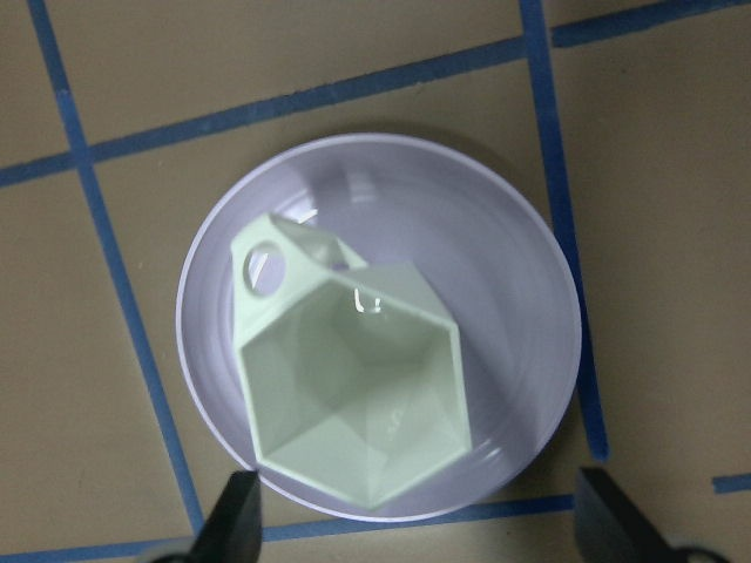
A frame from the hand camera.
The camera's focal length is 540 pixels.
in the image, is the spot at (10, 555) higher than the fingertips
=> No.
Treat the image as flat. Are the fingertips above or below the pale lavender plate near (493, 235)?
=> In the image, the fingertips are below the pale lavender plate near (493, 235).
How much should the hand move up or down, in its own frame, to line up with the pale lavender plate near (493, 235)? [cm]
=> Shift 7.0 cm up.
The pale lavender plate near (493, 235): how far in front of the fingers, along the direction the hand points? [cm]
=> 11.0 cm in the pointing direction.
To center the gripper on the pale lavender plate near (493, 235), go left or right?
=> Right, judging by the image.
